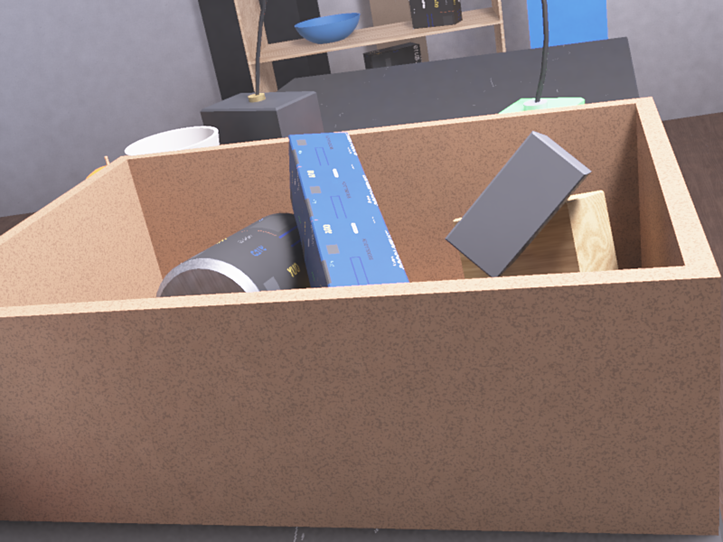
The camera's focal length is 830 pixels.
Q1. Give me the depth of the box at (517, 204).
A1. The estimated depth of the box at (517, 204) from the camera is 14.7 inches.

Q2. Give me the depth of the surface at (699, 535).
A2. The estimated depth of the surface at (699, 535) from the camera is 13.6 inches.

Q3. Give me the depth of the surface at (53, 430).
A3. The estimated depth of the surface at (53, 430) from the camera is 15.7 inches.

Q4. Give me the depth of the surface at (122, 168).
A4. The estimated depth of the surface at (122, 168) from the camera is 23.8 inches.

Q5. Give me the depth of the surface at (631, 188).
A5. The estimated depth of the surface at (631, 188) from the camera is 21.3 inches.

